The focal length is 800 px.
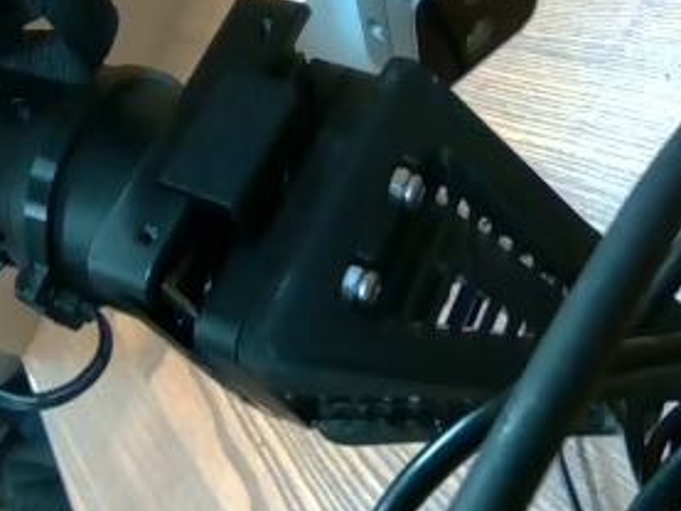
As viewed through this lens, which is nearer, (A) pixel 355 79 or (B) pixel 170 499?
(A) pixel 355 79

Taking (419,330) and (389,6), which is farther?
(389,6)

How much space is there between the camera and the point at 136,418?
63.0 cm

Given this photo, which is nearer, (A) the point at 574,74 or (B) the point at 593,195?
(B) the point at 593,195

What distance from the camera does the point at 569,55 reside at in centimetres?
38.3

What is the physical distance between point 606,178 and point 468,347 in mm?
224

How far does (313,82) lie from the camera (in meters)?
0.156

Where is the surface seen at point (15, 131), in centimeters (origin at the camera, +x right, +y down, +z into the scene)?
(-7.2, -2.7, 17.9)

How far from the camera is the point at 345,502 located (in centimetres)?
40.7

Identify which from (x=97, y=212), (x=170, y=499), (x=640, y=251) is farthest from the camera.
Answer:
(x=170, y=499)

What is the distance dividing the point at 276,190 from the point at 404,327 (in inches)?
1.32

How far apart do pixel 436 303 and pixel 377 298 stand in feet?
0.041

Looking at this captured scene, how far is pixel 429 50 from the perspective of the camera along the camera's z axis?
188 mm

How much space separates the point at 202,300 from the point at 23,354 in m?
0.861

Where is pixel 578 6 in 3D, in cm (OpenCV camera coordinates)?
(11.7, -12.2, 38.7)

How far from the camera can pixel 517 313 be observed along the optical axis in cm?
15.4

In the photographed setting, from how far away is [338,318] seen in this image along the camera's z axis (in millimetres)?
137

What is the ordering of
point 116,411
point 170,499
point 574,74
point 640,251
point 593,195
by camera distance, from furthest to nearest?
point 116,411 → point 170,499 → point 574,74 → point 593,195 → point 640,251

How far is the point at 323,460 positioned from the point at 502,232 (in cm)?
30.6

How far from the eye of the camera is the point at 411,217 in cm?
14.5

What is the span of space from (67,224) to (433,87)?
0.273 feet

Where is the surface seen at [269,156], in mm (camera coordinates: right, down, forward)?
(-12, -17, 141)

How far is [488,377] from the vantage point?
0.473 ft
